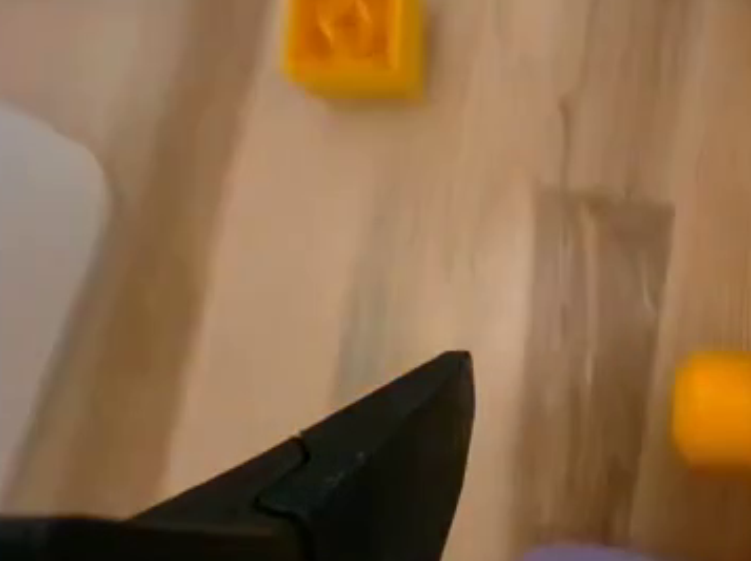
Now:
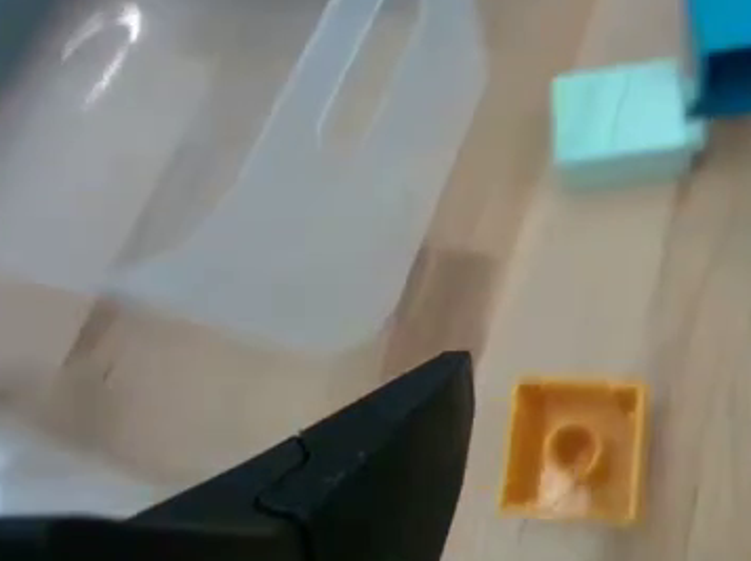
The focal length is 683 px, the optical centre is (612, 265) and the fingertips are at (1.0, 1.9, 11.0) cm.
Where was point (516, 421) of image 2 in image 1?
[295, 0]
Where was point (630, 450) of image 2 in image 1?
[396, 20]
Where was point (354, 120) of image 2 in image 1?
out of view
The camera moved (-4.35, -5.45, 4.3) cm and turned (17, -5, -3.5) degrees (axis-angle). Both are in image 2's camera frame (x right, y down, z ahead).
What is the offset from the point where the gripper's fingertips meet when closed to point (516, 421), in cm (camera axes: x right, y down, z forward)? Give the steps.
Match in image 1: (295, 0)
Lens distortion: small
Corrected for the turn = (295, 0) rotated by (-17, 5, 3.5) degrees = (392, 205)
Shift in y = 205 - 421 = -216 px
Pixels from centre = 205 - 265 = -60 px
Depth = (focal length * move down - pixels from centre * move ahead) / shift = (683 * (-5.45) - (-60) * 4.3) / (-216) = (-3722.35 - (-258)) / (-216) = -3464.35 / (-216) = 16.0 cm
Right of the camera = (x - centre x) * depth / focal length = (516 - 612) * 16.0 / 683 = -2.2 cm
Down from the camera = (y - centre y) * depth / focal length = (421 - 265) * 16.0 / 683 = 3.7 cm
Offset = (right, down, depth) - fingertips = (-2.2, 3.7, 16.0) - (1.0, 1.9, 11.0) = (-3.2, 1.8, 5.0) cm
Between the fingers? no
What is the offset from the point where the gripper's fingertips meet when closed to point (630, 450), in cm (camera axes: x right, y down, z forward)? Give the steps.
Match in image 1: (396, 20)
Lens distortion: small
Corrected for the turn = (396, 20) rotated by (-17, 5, 3.5) degrees = (479, 225)
Shift in y = 225 - 450 = -225 px
Pixels from centre = 225 - 265 = -40 px
Depth = (focal length * move down - pixels from centre * move ahead) / shift = (683 * (-5.45) - (-40) * 4.3) / (-225) = (-3722.35 - (-172)) / (-225) = -3550.35 / (-225) = 15.8 cm
Right of the camera = (x - centre x) * depth / focal length = (630 - 612) * 15.8 / 683 = 0.4 cm
Down from the camera = (y - centre y) * depth / focal length = (450 - 265) * 15.8 / 683 = 4.3 cm
Offset = (right, down, depth) - fingertips = (0.4, 4.3, 15.8) - (1.0, 1.9, 11.0) = (-0.6, 2.4, 4.8) cm
Between the fingers? no
